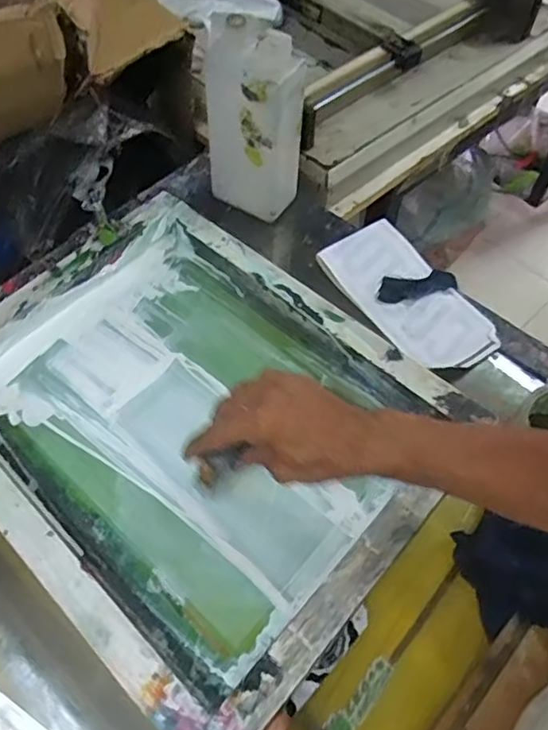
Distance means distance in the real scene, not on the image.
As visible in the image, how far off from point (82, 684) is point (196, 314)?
36.2 cm

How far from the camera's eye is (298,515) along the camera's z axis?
528mm

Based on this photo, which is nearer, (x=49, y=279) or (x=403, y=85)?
(x=49, y=279)

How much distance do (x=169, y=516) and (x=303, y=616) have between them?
0.500ft

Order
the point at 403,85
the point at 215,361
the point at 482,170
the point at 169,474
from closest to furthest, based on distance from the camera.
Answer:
the point at 169,474 < the point at 215,361 < the point at 403,85 < the point at 482,170

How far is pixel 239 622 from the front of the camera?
47.8 centimetres

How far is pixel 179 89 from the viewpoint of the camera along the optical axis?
0.89m

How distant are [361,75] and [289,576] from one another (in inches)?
28.20

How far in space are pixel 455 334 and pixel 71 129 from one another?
55.1 cm

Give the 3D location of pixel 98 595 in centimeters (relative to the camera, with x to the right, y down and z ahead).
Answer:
(-13.3, 17.4, 45.8)

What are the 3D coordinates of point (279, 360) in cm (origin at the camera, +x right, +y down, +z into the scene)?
(0.6, -0.5, 62.4)

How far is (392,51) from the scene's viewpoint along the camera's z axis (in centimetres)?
88.7

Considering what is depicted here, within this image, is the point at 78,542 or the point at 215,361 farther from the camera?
the point at 215,361

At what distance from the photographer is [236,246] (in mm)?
668

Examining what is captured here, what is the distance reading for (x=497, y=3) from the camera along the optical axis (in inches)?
39.76

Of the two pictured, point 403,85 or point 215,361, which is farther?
point 403,85

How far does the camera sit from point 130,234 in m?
0.68

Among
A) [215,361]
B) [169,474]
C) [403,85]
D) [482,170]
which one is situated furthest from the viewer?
[482,170]

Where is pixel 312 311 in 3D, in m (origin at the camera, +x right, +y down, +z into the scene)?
(0.040, -0.054, 0.616)

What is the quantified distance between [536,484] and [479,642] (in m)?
0.20

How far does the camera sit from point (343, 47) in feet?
3.24

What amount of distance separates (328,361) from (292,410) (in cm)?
18.0

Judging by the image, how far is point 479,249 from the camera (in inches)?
76.07
